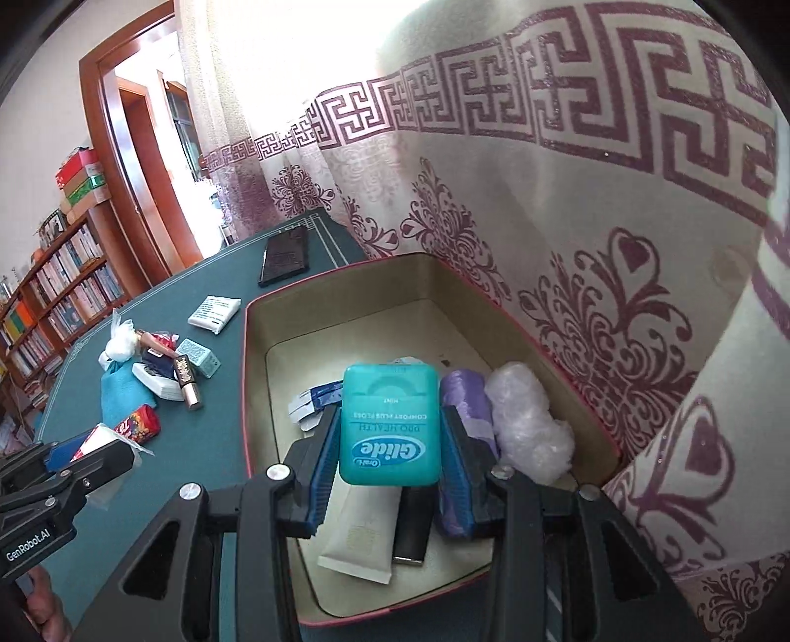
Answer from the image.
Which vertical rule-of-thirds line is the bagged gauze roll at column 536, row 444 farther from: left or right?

left

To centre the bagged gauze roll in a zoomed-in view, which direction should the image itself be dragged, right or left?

left

